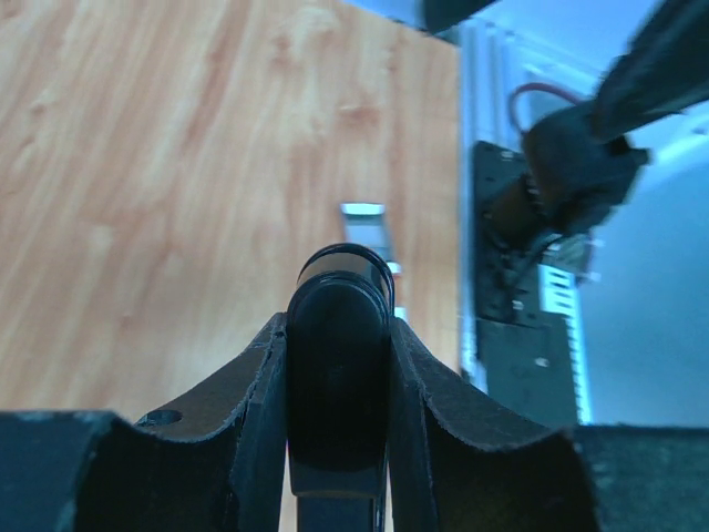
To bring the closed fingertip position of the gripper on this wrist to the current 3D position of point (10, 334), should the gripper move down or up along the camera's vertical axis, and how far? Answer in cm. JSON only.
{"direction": "down", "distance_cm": 2.4}

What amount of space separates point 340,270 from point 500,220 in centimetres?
35.0

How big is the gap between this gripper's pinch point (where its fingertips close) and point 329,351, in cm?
2.8

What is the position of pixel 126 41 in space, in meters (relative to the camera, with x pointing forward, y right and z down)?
(0.412, -0.199, -0.196)

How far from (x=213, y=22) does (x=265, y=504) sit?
1.569ft

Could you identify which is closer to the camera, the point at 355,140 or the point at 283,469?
the point at 283,469

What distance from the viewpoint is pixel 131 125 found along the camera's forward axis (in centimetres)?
38.1

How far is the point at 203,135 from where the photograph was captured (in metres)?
0.402

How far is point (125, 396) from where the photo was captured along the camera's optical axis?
303mm

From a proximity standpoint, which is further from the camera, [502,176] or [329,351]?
[502,176]

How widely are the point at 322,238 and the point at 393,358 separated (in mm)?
299

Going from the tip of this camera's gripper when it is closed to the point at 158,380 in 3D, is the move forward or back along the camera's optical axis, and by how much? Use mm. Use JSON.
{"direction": "forward", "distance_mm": 165}

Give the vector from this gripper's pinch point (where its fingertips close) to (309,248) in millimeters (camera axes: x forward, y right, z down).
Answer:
(246, -32, -33)

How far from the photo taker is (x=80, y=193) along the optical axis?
34.4cm

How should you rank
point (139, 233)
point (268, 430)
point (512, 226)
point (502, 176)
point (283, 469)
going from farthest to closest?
point (502, 176) > point (512, 226) > point (139, 233) > point (283, 469) > point (268, 430)

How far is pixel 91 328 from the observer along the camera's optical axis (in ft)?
1.023

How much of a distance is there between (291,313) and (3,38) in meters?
0.409

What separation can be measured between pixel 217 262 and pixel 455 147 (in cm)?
28.3

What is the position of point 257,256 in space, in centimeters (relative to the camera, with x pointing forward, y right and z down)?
(37.6, -7.7, -0.7)

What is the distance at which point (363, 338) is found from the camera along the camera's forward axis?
0.120 m

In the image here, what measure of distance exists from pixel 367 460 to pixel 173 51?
42.0 cm

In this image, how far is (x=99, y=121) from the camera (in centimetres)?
37.2

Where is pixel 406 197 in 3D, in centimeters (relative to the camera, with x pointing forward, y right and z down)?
(45.5, 4.8, -6.4)

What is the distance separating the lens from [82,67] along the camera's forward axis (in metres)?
0.386

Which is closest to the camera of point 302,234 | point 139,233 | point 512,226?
point 139,233

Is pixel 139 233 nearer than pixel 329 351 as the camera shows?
No

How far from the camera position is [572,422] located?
1.356ft
